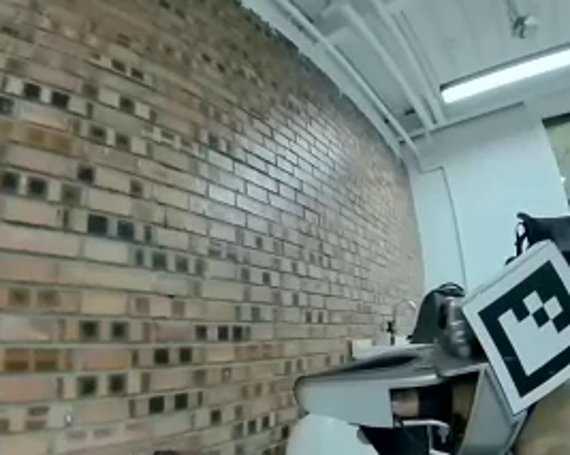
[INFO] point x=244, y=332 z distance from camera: 0.93 meters.
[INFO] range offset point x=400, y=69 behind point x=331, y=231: 0.96 meters.
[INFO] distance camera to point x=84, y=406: 0.49 meters.
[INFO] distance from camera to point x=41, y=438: 0.40 meters.
